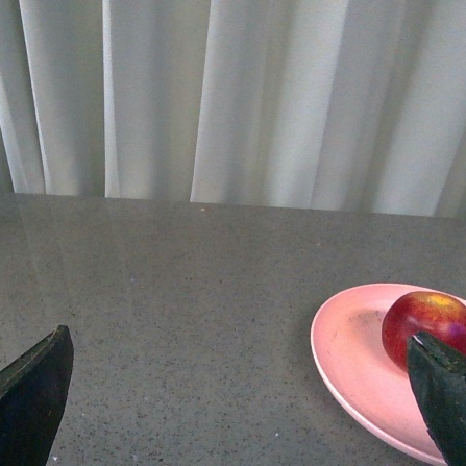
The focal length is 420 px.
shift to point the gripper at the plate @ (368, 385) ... right by 15 centimetres / down by 23 centimetres
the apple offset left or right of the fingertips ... right by 20 centimetres
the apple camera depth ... 37 centimetres
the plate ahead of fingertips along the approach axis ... 20 centimetres
